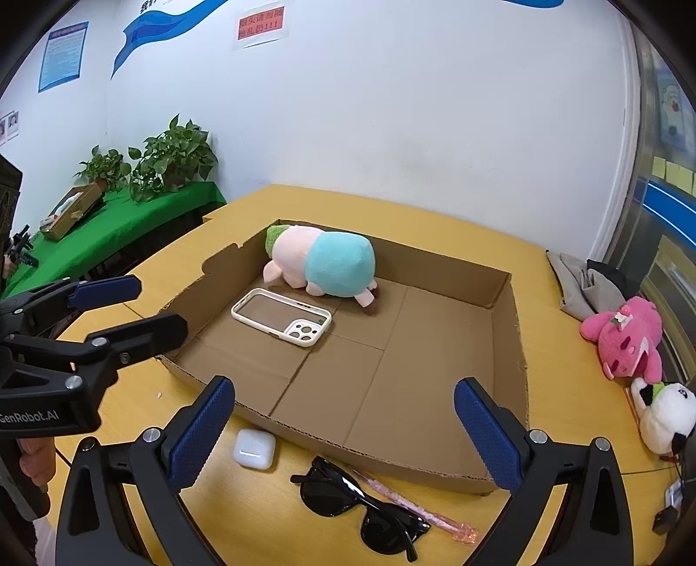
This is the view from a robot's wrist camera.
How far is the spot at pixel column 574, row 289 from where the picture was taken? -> about 48.3cm
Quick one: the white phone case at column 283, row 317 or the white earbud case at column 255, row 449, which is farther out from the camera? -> the white phone case
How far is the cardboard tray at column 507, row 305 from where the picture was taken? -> about 36.6cm
